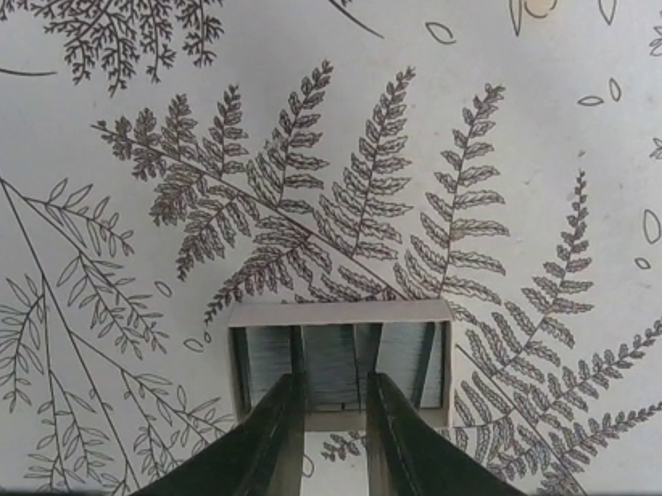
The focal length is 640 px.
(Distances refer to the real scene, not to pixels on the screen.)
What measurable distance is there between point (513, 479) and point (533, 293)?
5.7cm

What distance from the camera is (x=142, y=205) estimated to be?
15.2 cm

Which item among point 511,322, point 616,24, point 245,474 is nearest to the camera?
point 245,474

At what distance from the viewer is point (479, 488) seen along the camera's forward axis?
0.078 meters

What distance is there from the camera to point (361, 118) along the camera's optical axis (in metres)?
0.144

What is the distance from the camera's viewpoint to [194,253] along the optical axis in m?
0.155

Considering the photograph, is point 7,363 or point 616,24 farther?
point 7,363

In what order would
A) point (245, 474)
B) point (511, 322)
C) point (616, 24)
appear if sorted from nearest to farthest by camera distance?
point (245, 474) < point (616, 24) < point (511, 322)

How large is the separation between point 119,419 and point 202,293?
0.046 m

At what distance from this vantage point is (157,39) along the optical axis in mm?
140

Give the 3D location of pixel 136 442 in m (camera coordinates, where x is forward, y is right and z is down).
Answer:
(0.173, -0.054, 0.054)

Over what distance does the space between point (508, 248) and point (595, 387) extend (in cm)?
4.7

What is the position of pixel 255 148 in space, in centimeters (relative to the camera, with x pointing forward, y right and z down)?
(14.7, -1.7, -2.2)

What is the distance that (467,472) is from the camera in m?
0.084

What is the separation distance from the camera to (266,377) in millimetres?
159

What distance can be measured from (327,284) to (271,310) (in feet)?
0.050

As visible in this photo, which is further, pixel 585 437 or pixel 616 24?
pixel 585 437

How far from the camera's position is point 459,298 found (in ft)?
0.514

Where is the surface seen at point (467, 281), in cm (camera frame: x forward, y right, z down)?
(15.5, 3.4, 0.8)

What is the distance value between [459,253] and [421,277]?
1.1 cm

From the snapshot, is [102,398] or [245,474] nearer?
[245,474]

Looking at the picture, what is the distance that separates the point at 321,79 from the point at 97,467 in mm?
123

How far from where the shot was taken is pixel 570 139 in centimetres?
14.4
